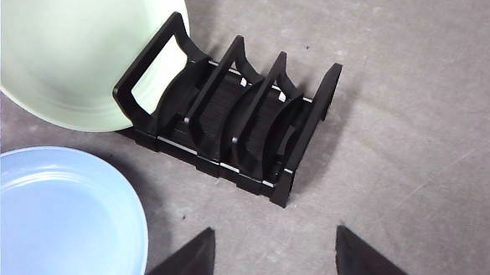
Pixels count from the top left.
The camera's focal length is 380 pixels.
**Question:** left or right for the blue plate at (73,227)
1: right 2: left
**Answer:** 2

**Question:** How far is the blue plate in front of your fingers, counting only the gripper's forward direction?
1: 0.180 meters 2: 0.266 meters 3: 0.393 meters
**Answer:** 1

